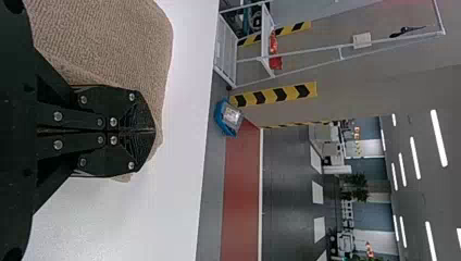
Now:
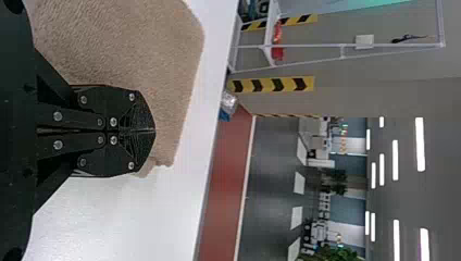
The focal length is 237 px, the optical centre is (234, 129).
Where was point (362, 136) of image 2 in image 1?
[377, 137]
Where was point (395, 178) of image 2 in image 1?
[418, 177]
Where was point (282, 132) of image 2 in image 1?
[292, 142]
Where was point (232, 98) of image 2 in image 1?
[236, 113]
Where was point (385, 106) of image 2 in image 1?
[393, 102]
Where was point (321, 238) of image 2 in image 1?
[349, 249]
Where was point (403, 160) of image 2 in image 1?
[424, 157]
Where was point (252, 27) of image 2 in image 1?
[248, 42]
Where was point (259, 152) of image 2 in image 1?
[271, 165]
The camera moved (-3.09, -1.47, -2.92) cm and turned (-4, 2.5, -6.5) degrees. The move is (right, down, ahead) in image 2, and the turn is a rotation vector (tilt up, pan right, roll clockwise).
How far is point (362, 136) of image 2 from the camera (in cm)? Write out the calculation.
Same point in image 1: (377, 137)
Lens distortion: small
Without the rotation = (377, 137) rotated by (4, -2.5, 6.5) degrees = (362, 136)
Parallax in x = 362 - 362 = 0 px, too small to triangulate
Estimated depth ≈ 1236.7 cm
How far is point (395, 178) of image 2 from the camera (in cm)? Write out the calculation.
Same point in image 1: (418, 177)
Lens distortion: small
Without the rotation = (418, 177) rotated by (4, -2.5, 6.5) degrees = (394, 178)
Parallax in x = 394 - 395 = -1 px, too small to triangulate
Estimated depth ≈ 702.1 cm
